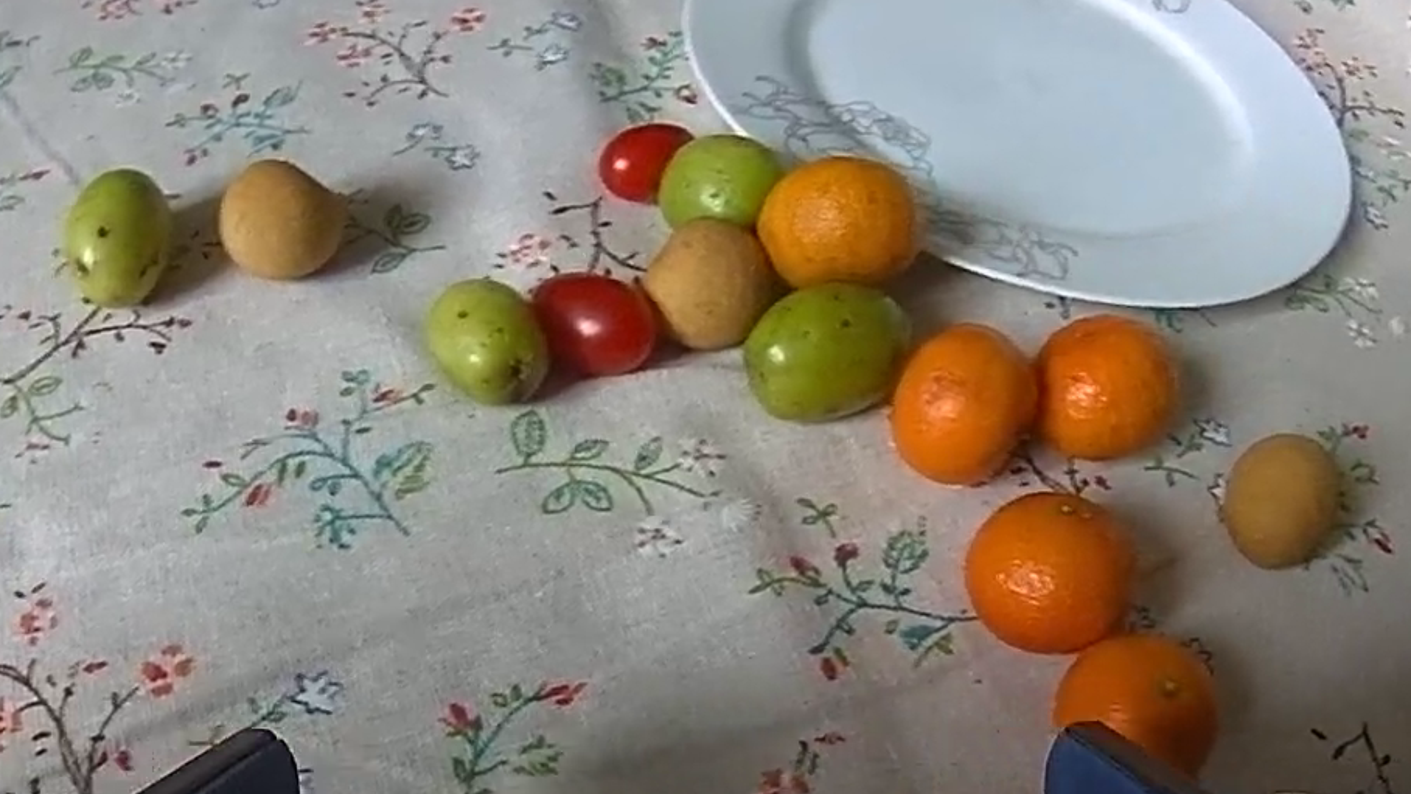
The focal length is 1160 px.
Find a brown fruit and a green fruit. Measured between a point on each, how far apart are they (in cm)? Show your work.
Brown fruit: pixel (714, 278), depth ≈ 24.5 cm
Green fruit: pixel (825, 348), depth ≈ 23.4 cm
Gap across the image ≈ 2.7 cm
Depth gap = 24.5 - 23.4 = 1.1 cm
Total distance = √(gap across the image² + depth gap²) = √(2.7² + 1.1²) = 2.9 cm
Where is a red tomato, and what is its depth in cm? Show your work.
Location: (600, 328)
Edge pixels: (593, 274), (593, 375)
Span in the image = 375 - 274 = 101 px
True span ≈ 2.2 cm
Distance = focal length × true span / span in the image = 1160 × 2.2 / 101 = 25.3 cm
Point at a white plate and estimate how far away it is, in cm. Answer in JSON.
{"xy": [1102, 131], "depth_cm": 31.9}
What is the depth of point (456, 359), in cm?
23.3
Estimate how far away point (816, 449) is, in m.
0.245
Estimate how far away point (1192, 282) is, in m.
0.268
